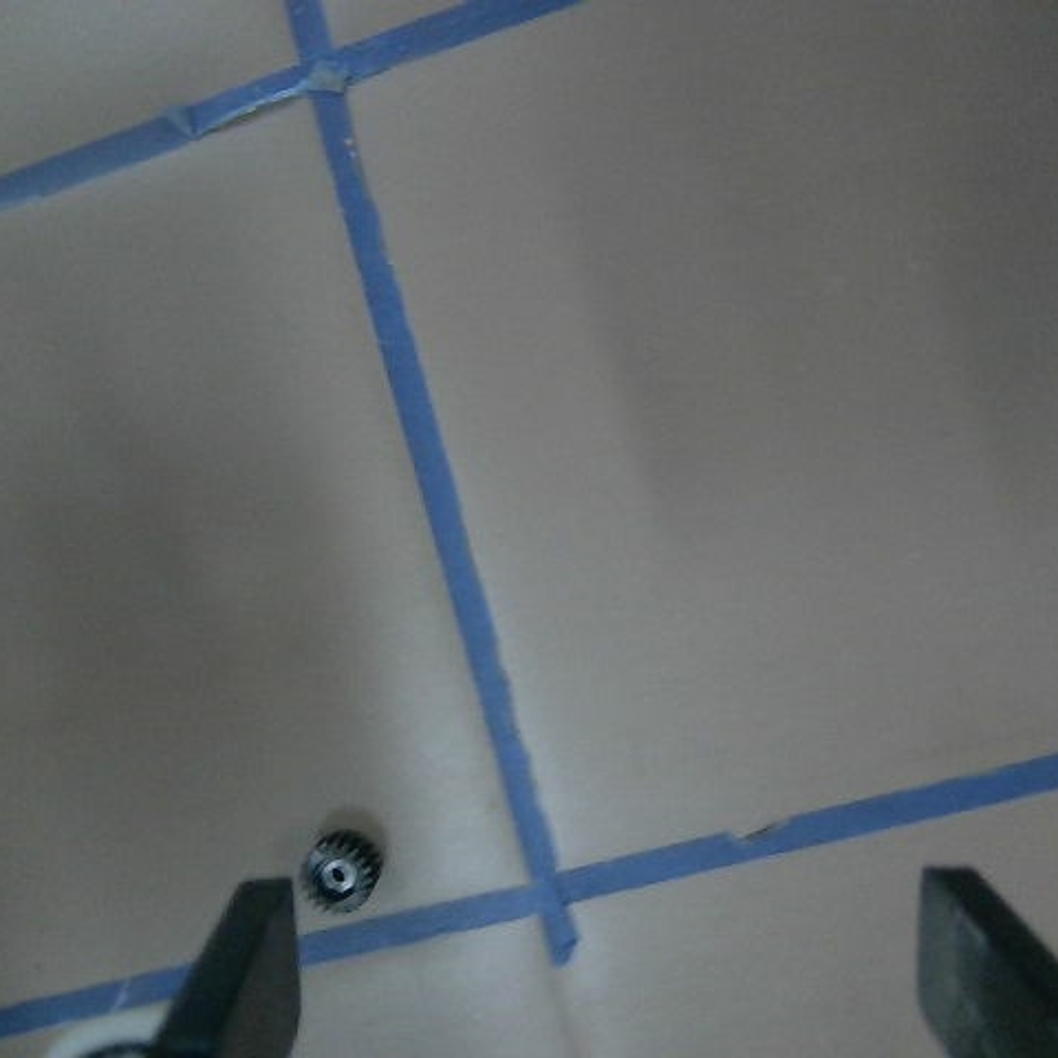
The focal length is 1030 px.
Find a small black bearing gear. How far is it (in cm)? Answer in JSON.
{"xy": [347, 860], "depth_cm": 30.2}
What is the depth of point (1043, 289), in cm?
26.8
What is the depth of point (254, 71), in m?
0.28
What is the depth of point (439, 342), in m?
0.29
